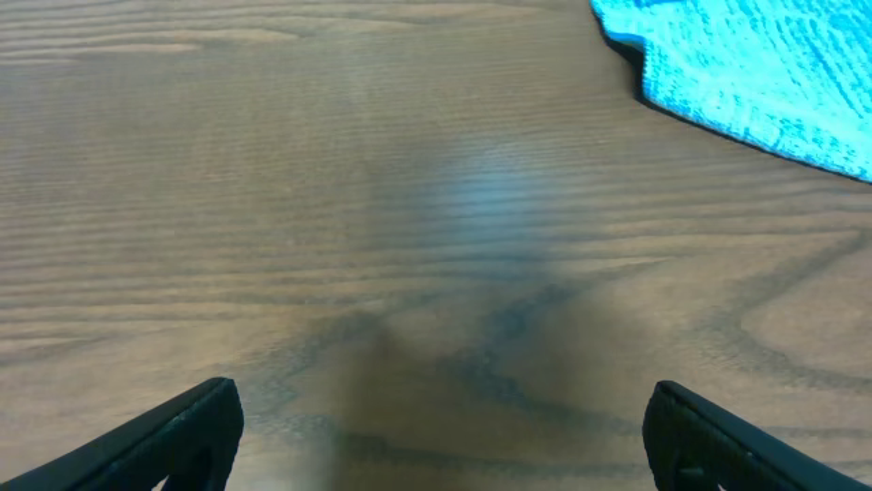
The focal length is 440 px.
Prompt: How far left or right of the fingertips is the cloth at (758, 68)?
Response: It comes to 19.0 centimeters to the right.

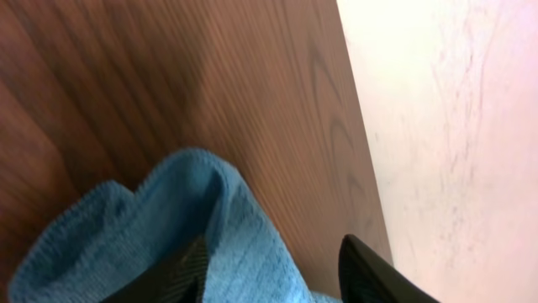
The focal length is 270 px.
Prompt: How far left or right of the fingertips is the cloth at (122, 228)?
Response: It comes to 6.2 centimeters to the left.

